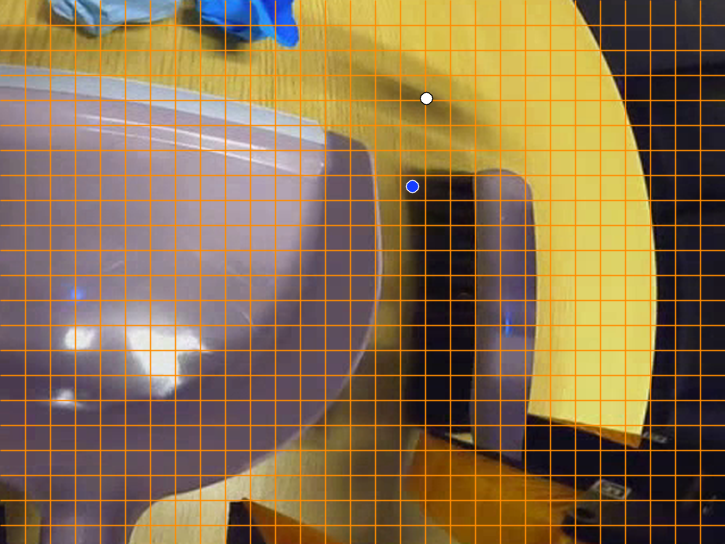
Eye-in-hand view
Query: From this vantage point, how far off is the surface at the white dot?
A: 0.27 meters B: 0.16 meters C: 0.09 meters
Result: A
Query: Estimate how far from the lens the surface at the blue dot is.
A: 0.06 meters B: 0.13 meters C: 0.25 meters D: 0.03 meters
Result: C
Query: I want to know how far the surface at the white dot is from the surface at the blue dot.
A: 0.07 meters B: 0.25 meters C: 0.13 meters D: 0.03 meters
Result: A
